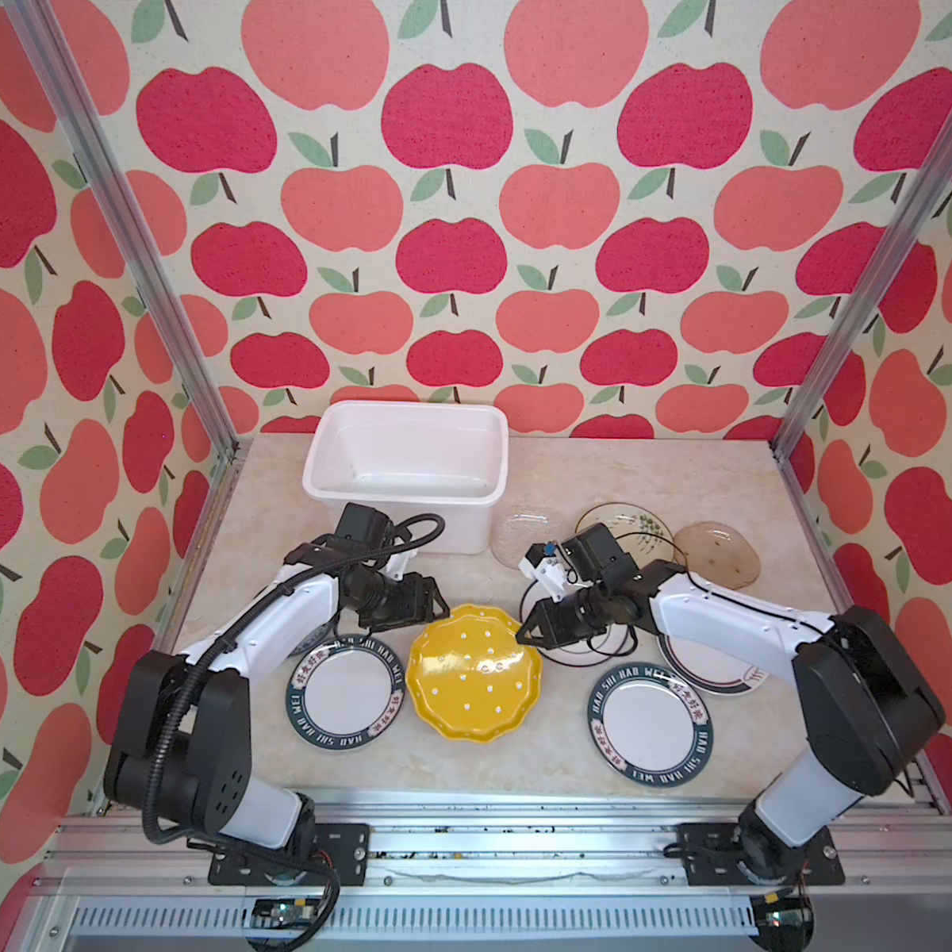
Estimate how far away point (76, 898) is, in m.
0.729
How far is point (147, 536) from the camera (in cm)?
93.1
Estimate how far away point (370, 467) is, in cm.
115.6
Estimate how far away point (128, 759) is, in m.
0.452
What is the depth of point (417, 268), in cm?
98.9
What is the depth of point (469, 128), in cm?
83.6
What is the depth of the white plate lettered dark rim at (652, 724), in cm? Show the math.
Opposite edges: (610, 765), (693, 682)
Actual size ≈ 18.0 cm
Size in pixels = √((693 − 610)² + (765 − 682)²) = 117 px
Focal length ≈ 580 px
Distance from the camera = focal length × actual size / size in pixels = 580 × 18.0 / 117 = 89.2 cm
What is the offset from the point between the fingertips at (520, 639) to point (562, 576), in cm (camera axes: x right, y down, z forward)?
5.7, -10.1, -4.9
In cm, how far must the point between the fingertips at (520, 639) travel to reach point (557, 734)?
14.8
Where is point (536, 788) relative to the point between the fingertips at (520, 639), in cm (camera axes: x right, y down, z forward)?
1.8, 19.3, -6.3
